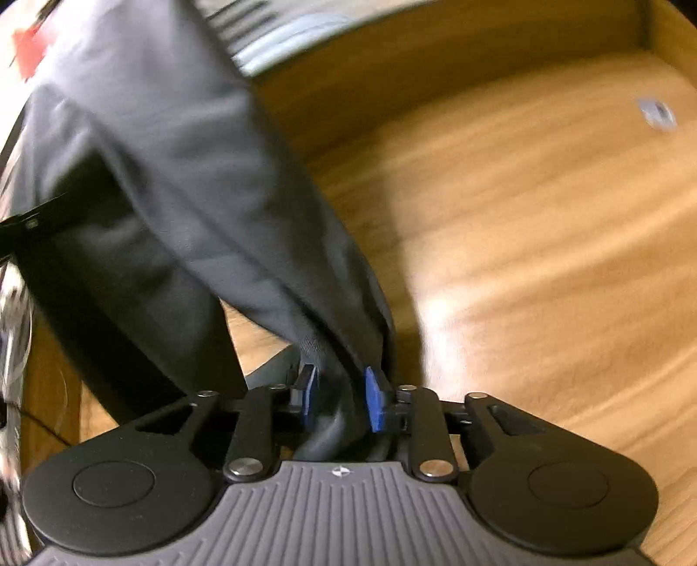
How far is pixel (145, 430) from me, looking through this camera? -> 0.064 metres
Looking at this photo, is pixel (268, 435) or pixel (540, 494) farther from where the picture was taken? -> pixel (268, 435)
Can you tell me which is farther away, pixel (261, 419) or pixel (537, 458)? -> pixel (261, 419)
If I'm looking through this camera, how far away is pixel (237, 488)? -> 0.049 metres
